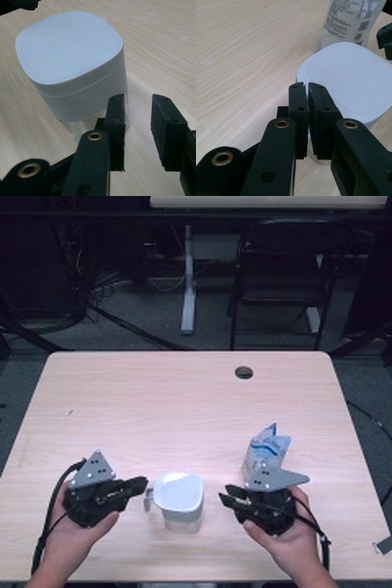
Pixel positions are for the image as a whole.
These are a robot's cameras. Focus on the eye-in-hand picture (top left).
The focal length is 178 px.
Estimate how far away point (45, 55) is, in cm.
12.6
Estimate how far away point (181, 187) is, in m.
0.172
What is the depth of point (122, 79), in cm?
14.6
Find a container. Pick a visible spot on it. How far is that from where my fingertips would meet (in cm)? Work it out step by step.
Where the fingertips would meet: at (136, 108), depth ≈ 11.2 cm
Container: at (73, 66), depth ≈ 11.7 cm
Ahead = object depth - fingertip depth = 11.7 - 11.2 = 0.5 cm
Right of the fingertips ≈ -4.1 cm
Down from the fingertips ≈ -2.7 cm
Distance = √(ahead² + right² + down²) = √(0.5² + (-4.1)² + (-2.7)²) = 4.9 cm
